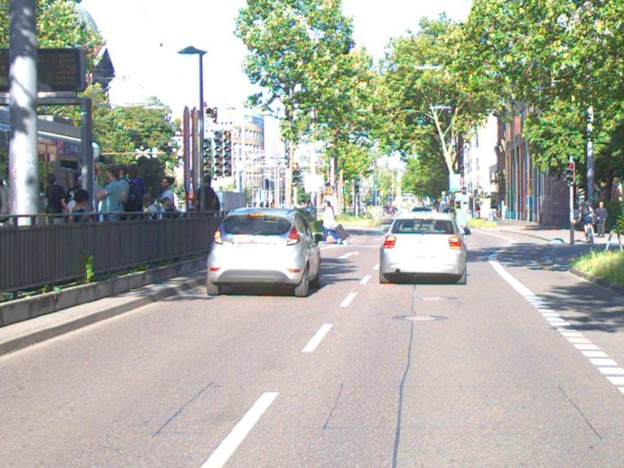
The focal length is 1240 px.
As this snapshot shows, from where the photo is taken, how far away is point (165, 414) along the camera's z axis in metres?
9.64

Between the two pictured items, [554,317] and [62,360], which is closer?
[62,360]

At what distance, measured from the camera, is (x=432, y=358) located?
13.0 metres

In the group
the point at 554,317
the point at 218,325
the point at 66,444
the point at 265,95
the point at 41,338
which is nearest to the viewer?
the point at 66,444

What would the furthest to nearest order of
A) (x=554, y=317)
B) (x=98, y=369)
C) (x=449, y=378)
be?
1. (x=554, y=317)
2. (x=98, y=369)
3. (x=449, y=378)

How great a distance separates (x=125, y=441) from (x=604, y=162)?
215 ft

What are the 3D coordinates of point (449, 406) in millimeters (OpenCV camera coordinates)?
(1093, 1300, 9826)

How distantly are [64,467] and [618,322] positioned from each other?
1105 centimetres

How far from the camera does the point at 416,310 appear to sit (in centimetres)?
1915

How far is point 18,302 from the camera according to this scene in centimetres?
1529

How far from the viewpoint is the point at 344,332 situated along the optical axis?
15.8 m

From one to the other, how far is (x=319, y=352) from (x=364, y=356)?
1.94ft

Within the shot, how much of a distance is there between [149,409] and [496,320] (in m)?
8.66

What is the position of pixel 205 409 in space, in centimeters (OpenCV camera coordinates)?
(-82, 130, 985)

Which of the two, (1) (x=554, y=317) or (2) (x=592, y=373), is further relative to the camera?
(1) (x=554, y=317)

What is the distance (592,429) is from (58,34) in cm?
4633

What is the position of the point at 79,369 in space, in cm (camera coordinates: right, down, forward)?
(-221, 123, 1224)

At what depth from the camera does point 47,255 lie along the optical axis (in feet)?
53.9

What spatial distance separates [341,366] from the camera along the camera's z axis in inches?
490

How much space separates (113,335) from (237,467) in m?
7.85

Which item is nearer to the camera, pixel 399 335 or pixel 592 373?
pixel 592 373

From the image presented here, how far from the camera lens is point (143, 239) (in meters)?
21.7

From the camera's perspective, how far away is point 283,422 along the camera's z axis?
30.3 ft
